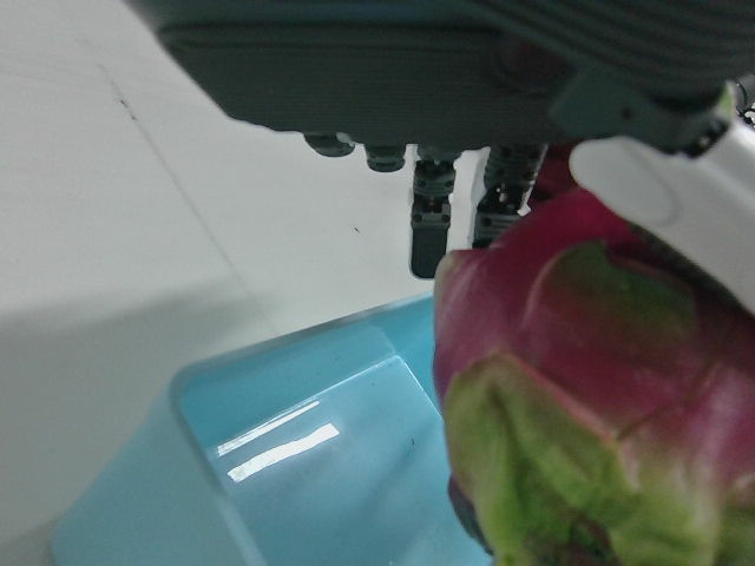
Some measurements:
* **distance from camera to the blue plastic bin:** 13.1 in
